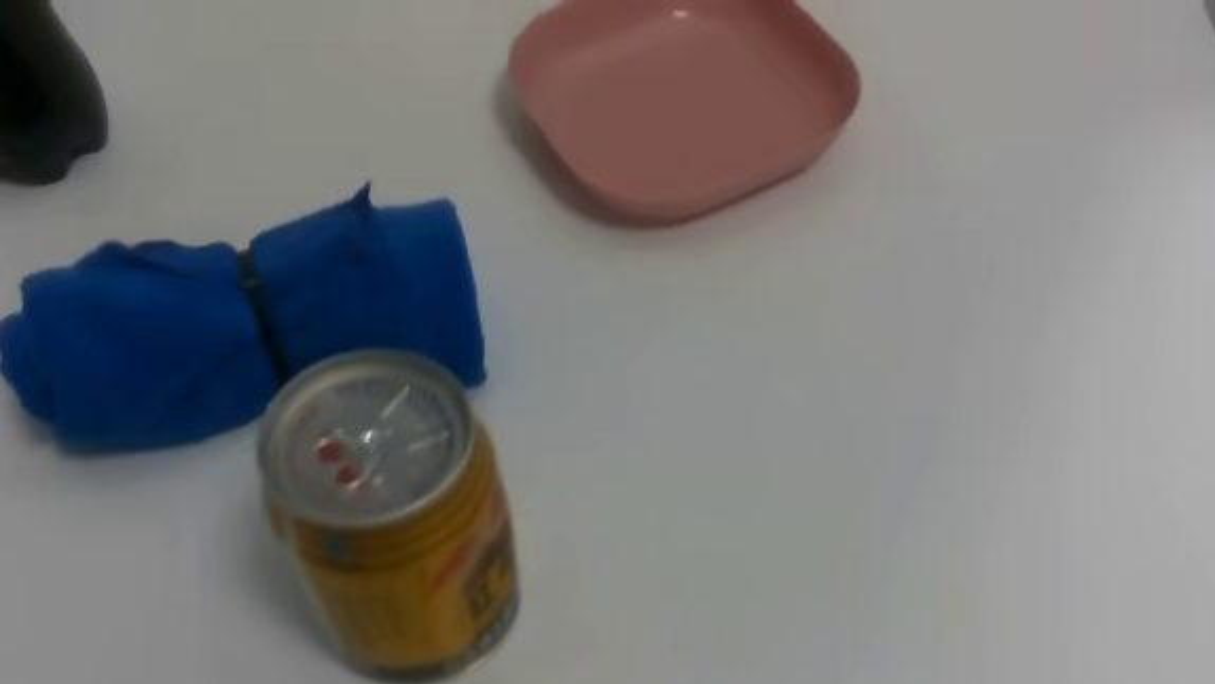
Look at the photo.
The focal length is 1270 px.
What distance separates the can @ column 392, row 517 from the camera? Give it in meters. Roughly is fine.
0.34 m.
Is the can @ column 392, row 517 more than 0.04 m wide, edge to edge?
Yes.
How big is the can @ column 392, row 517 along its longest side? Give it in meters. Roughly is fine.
0.11 m.
